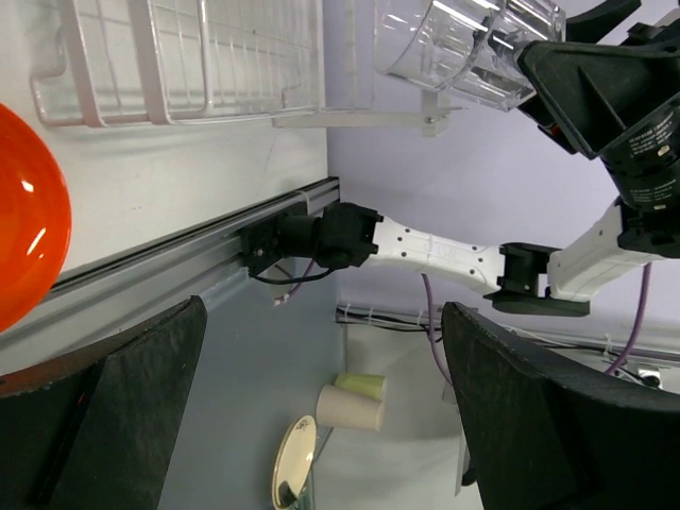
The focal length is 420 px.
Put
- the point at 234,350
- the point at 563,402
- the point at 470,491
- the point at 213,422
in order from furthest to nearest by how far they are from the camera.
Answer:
the point at 470,491
the point at 234,350
the point at 213,422
the point at 563,402

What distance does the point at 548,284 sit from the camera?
580 mm

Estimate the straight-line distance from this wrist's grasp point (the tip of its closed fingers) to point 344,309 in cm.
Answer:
80.2

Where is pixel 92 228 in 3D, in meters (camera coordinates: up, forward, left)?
(0.023, 0.333, 0.198)

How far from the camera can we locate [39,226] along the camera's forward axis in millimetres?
281

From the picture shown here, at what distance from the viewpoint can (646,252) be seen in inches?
14.96

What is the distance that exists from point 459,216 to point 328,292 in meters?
0.310

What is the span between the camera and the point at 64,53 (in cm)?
29.8

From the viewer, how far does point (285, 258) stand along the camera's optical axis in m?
0.638

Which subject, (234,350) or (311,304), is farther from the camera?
(311,304)

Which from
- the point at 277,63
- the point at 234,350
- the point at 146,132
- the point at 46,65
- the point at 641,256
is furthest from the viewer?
the point at 277,63

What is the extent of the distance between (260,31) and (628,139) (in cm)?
45.5

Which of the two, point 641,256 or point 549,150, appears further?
point 549,150

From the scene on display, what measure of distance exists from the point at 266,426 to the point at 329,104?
2.012 ft

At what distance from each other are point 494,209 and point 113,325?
2.229 ft

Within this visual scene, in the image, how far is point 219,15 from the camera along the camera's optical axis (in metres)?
0.462

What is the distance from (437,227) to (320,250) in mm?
361

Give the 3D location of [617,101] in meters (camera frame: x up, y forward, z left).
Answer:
(0.092, 0.243, -0.165)

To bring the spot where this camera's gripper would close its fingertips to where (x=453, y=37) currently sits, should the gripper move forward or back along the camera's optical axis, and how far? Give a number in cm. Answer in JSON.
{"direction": "forward", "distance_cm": 8.3}

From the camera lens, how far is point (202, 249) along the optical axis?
468mm

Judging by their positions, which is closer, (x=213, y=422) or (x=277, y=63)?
(x=213, y=422)

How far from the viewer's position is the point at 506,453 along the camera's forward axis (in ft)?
0.300

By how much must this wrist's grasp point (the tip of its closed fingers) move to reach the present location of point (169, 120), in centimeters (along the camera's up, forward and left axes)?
(10.2, 10.3, 9.7)

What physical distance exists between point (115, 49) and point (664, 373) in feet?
3.224

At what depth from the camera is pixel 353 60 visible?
587mm

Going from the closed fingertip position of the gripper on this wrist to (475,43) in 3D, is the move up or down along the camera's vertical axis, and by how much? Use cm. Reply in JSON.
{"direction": "up", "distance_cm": 13.9}

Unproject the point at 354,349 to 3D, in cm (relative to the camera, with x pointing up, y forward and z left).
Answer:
(-23.5, 107.3, -4.1)
